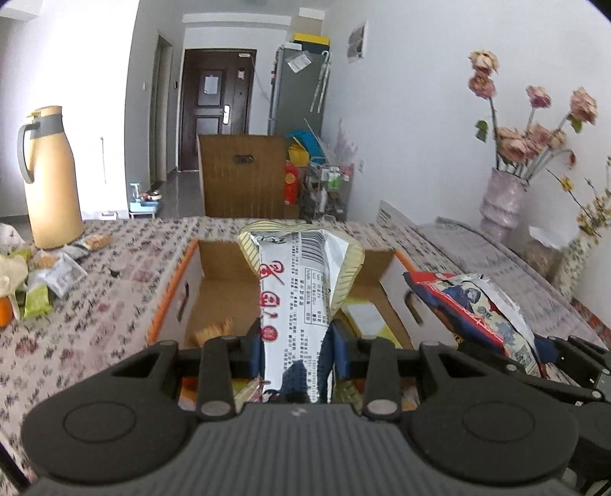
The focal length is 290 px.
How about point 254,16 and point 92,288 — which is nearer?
point 92,288

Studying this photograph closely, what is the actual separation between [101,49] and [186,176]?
2396mm

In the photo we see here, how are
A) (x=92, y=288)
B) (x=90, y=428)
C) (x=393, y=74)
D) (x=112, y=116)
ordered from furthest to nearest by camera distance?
(x=112, y=116) > (x=393, y=74) > (x=92, y=288) > (x=90, y=428)

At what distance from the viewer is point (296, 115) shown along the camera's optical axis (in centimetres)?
281.0

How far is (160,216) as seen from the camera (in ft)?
8.458

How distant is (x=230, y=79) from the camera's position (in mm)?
3885

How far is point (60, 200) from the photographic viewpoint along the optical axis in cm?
44.1

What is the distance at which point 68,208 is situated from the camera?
46.5cm

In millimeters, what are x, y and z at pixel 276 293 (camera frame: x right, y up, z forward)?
(-10, -16, 121)

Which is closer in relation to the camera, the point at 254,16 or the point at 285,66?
the point at 285,66

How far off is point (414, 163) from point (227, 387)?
1.469 m

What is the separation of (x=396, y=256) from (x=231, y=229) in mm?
369

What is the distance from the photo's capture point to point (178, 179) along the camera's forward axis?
377.0cm

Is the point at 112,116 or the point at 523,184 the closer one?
the point at 523,184

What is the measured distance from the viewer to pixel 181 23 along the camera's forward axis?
297.9 centimetres

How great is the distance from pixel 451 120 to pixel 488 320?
1.171 metres

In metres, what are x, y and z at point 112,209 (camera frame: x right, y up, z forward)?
(-1.880, 0.461, 2.393)

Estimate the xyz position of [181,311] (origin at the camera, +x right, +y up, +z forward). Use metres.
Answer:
(-0.146, -0.069, 0.324)

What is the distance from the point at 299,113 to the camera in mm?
2805

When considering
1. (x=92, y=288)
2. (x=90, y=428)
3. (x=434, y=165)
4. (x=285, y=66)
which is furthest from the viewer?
(x=285, y=66)

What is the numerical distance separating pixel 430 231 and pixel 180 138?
4.476 m

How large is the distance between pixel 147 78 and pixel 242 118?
199.7 centimetres

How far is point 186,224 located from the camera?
640mm
